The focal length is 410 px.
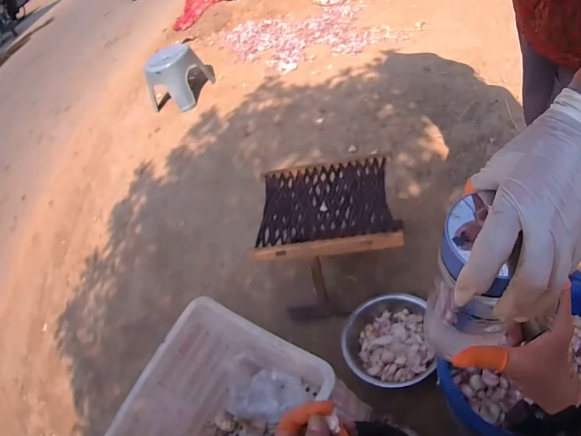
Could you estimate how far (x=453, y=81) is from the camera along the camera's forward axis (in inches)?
64.13

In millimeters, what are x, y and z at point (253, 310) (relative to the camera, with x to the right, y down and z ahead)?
(-117, 267, 1173)

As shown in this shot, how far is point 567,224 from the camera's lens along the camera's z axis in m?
0.196

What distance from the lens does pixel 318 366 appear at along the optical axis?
652 millimetres

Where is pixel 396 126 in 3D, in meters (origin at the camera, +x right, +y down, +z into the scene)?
(0.399, -0.348, 1.494)

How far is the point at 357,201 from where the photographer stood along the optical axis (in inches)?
35.69

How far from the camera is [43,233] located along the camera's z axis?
77.45 inches

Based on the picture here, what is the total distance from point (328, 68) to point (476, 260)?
1879 mm

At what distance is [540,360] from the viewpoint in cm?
26.6

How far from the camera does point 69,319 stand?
150.2 centimetres

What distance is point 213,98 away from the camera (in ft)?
6.897

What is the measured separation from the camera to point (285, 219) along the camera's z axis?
3.070 feet

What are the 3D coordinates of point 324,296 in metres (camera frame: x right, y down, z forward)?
(0.083, 0.201, 1.051)
